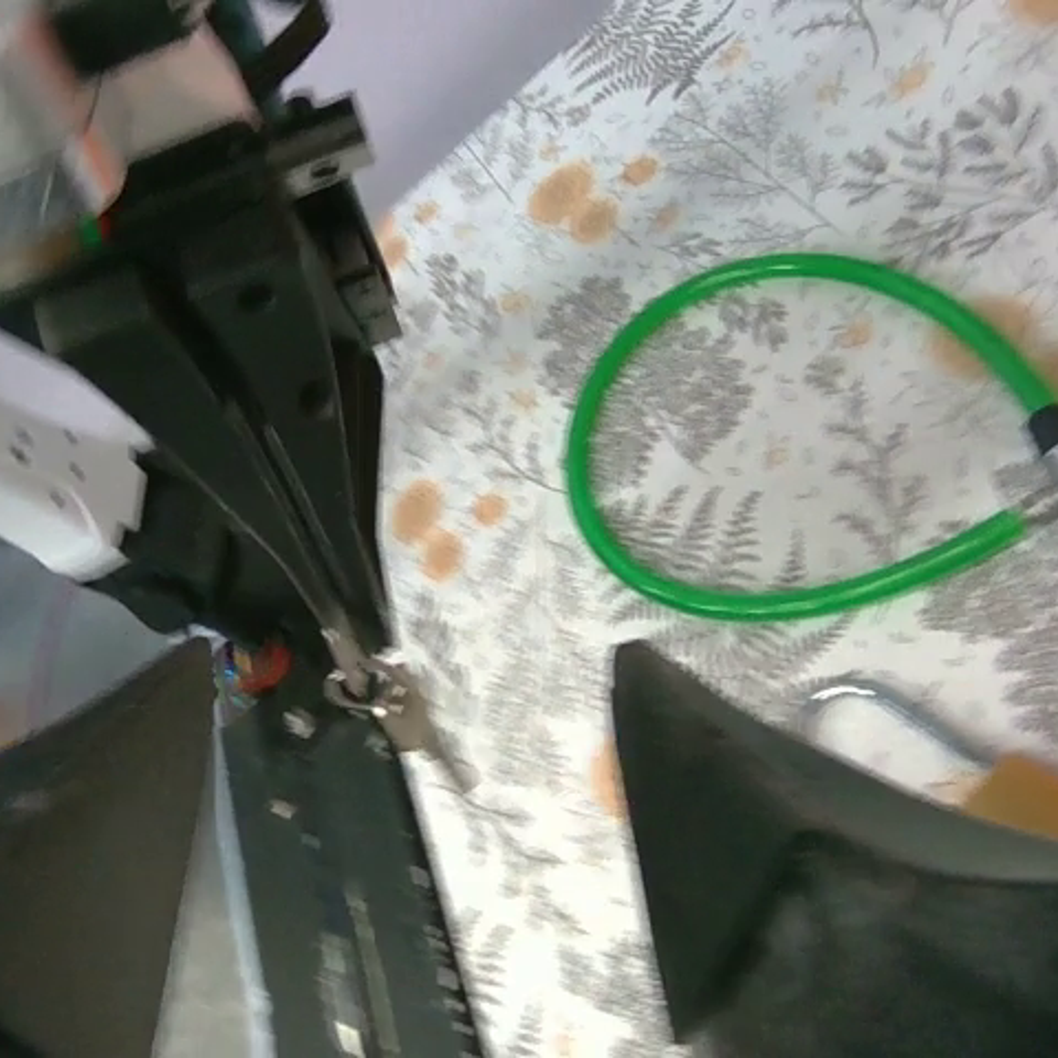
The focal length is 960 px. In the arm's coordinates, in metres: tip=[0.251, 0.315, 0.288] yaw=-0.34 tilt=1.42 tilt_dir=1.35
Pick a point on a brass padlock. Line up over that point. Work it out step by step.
Brass padlock: pixel (1023, 799)
Where the gripper would land: (911, 880)
Offset right in the picture ~ 0.044 m
Offset up in the picture ~ 0.020 m
Picture right, in the arm's axes = (cos(yaw), sin(yaw)) = (cos(-0.34), sin(-0.34)) = (0.943, -0.333)
Picture up, in the arm's axes = (-sin(yaw), cos(yaw)) = (0.333, 0.943)
Move = offset right * picture right + offset up * picture up = 0.044 * (0.943, -0.333) + 0.020 * (0.333, 0.943) = (0.048, 0.004) m
Target = tip + move = (0.251, 0.315) + (0.048, 0.004) = (0.299, 0.319) m
Length of the move = sqrt(0.048**2 + 0.004**2) = 0.048 m
Lined up before moving (within 0.02 m)? 0.048 >= 0.02, so no
